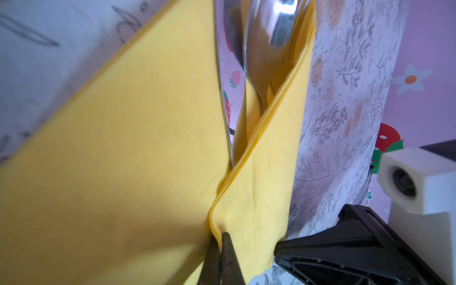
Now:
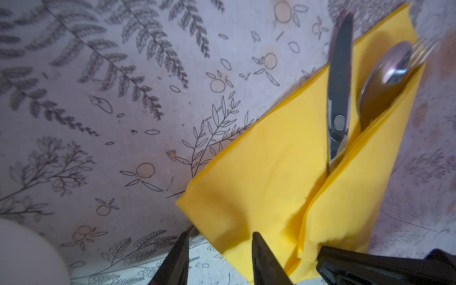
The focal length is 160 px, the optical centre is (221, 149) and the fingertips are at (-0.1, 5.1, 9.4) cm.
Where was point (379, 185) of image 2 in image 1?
[290, 164]
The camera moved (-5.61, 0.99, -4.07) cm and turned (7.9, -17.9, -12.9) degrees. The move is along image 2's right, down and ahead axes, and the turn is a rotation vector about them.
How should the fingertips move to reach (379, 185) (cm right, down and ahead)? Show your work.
Match in image 1: (290, 164)
Lens distortion: small
With the camera's turn undone = (290, 164) rotated by (-7.9, 17.9, 12.9) degrees = (355, 218)
Disparity in y = 218 - 185 = 33 px
Pixels from centre = 218 - 149 = 69 px
Depth = (focal length × move down - pixels from centre × move ahead) / disparity = (160 × 0.99 - 69 × (-4.07)) / 33 = (158.4 - (-280.83)) / 33 = 439.23 / 33 = 13.3 cm
Right of the camera ≈ 13.2 cm
Down from the camera ≈ 2.8 cm
From the fingertips = (right, down, depth) - fingertips = (13.2, 2.8, 13.3) - (-0.1, 5.1, 9.4) = (13.3, -2.3, 3.9) cm
Between the fingers? no
